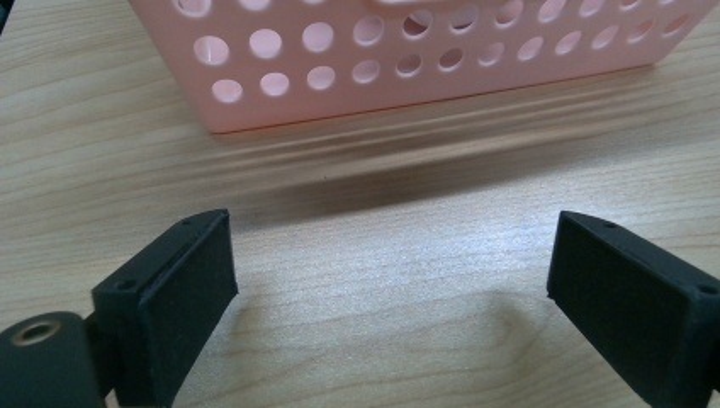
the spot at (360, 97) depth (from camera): 134 mm
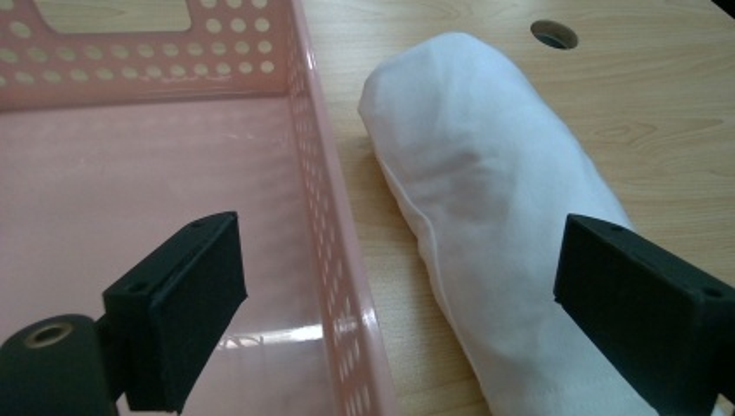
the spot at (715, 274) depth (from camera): 243 mm
